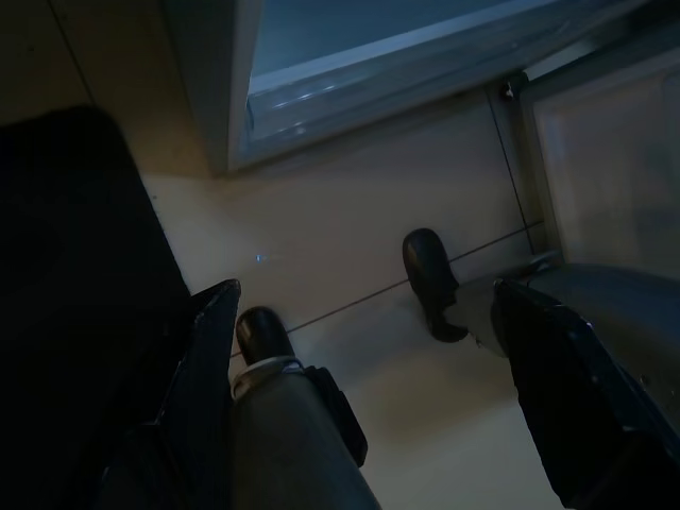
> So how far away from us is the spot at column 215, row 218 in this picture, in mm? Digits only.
587
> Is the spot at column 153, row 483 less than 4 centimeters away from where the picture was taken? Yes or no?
No
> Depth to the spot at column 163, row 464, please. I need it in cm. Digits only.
6.7
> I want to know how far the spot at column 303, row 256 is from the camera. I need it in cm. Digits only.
62.0
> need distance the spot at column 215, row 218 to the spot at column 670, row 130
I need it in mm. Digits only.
548
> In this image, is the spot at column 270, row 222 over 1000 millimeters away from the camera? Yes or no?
No
